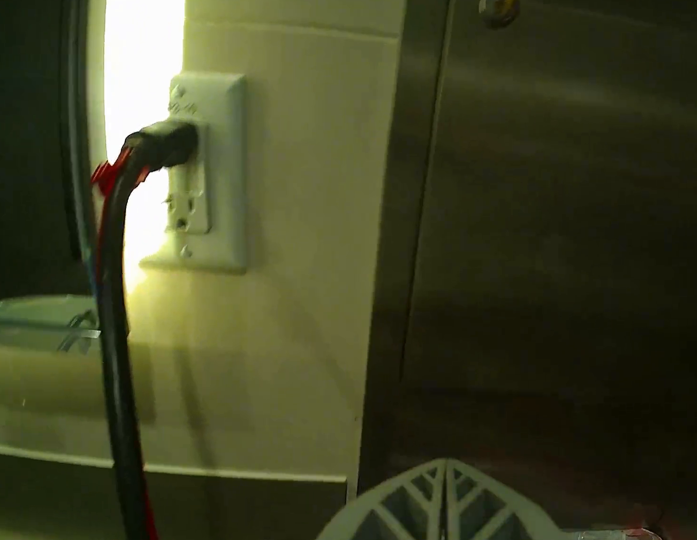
The segment joining the point at (528,276) and the small brass-gold key at (510,2) has a length of 16.9 centimetres.
The difference in camera distance, the point at (509,466) minus the point at (528,276), is 6.4 centimetres.
From the lens, the small brass-gold key at (510,2) is about 25.4 centimetres away.
From the viewpoint of this photo, the point at (379,169) is 29.5 centimetres away.
Seen from the camera, the point at (211,367) lies at a depth of 35.0 centimetres.
The camera is separated from the point at (192,312) by 33.7 centimetres.
